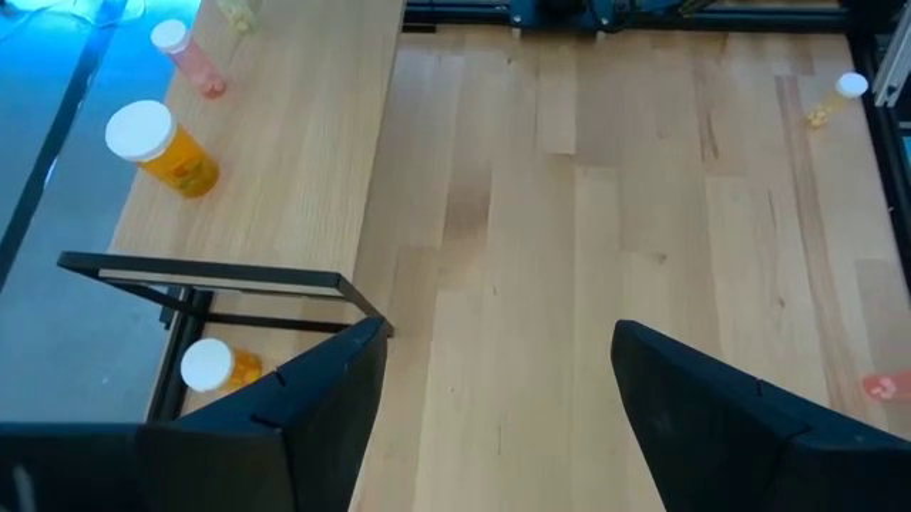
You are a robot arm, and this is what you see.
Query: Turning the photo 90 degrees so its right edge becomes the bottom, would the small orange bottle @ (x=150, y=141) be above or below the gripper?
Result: above
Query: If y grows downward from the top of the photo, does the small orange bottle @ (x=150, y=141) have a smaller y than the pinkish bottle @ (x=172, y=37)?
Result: no
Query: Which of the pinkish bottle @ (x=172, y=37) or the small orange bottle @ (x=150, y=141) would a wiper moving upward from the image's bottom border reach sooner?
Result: the small orange bottle
